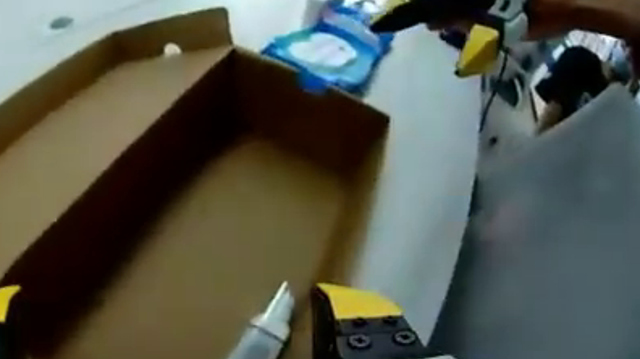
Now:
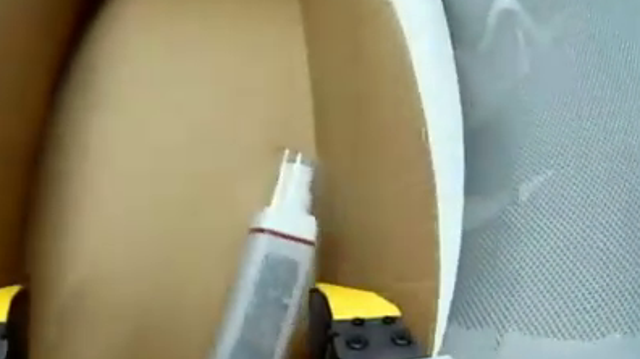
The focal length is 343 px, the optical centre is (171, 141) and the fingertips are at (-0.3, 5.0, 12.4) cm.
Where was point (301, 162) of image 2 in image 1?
[290, 292]
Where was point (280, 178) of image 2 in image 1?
[275, 298]
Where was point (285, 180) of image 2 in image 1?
[278, 300]
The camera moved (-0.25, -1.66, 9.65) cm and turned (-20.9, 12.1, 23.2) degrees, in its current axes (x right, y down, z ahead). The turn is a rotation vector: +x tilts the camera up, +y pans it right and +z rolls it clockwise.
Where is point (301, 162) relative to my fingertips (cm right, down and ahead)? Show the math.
In image 1: (290, 292)
Lens distortion: too large to triangulate
Depth ≈ 15.3 cm
Right of the camera ≈ 6.1 cm
Down from the camera ≈ 1.0 cm
From the fingertips = (right, down, depth) - fingertips = (6.1, 1.0, 15.3) - (-0.3, 5.0, 12.4) = (6.4, -4.0, 2.9) cm
Between the fingers? no
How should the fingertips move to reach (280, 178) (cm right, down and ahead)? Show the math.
In image 1: (275, 298)
Lens distortion: too large to triangulate
Depth ≈ 14.9 cm
Right of the camera ≈ 4.9 cm
Down from the camera ≈ 1.7 cm
From the fingertips = (right, down, depth) - fingertips = (4.9, 1.7, 14.9) - (-0.3, 5.0, 12.4) = (5.2, -3.3, 2.5) cm
Between the fingers? no
